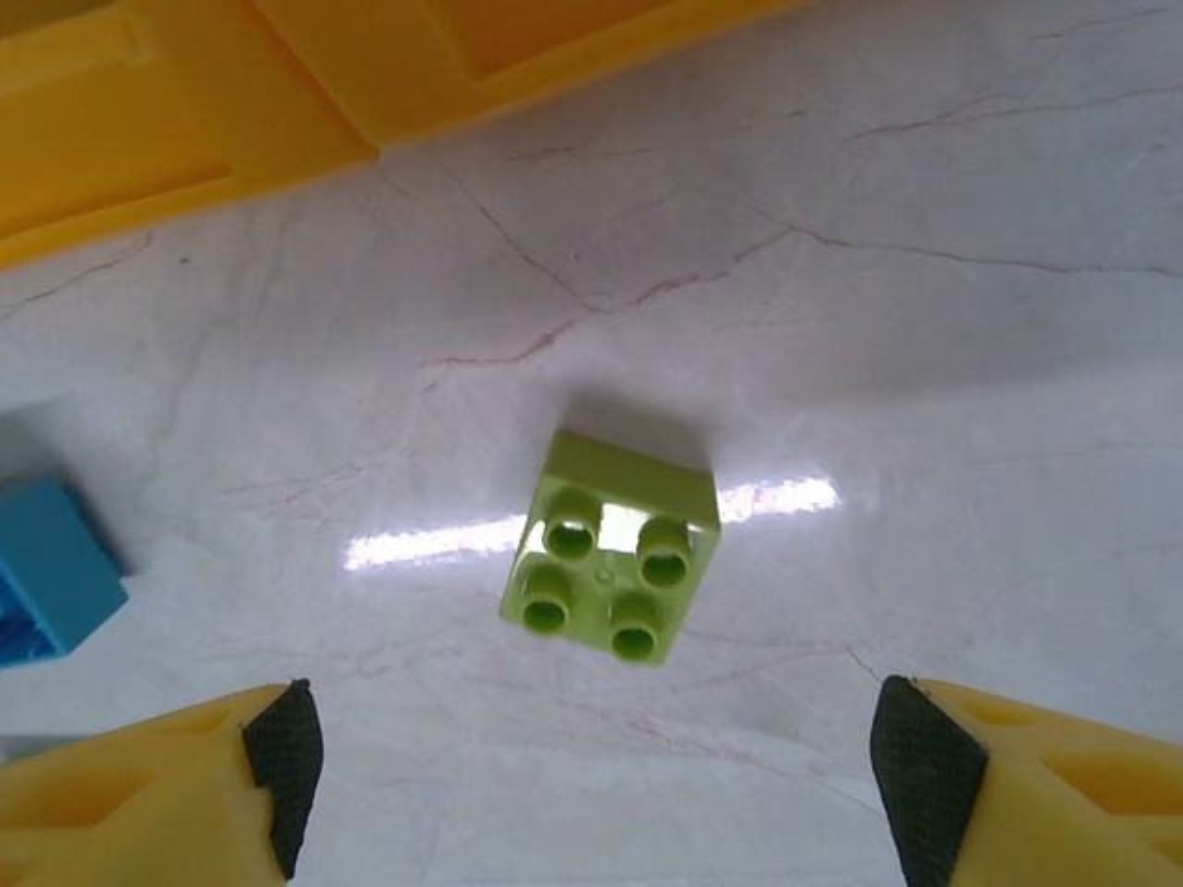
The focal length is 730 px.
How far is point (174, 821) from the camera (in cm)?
6.3
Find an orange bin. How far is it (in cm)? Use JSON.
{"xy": [185, 167], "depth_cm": 8.4}
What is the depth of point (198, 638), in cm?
16.6
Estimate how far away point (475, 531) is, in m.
0.147
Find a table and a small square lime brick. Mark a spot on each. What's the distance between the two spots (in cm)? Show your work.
Table: pixel (926, 278), depth ~ 11.9 cm
Small square lime brick: pixel (612, 540), depth ~ 12.1 cm
Offset across the image ~ 6.7 cm
Depth offset = 12.1 - 11.9 = 0.2 cm
Total distance = sqrt(offset across the image**2 + depth offset**2) = sqrt(6.7**2 + 0.2**2) = 6.7 cm
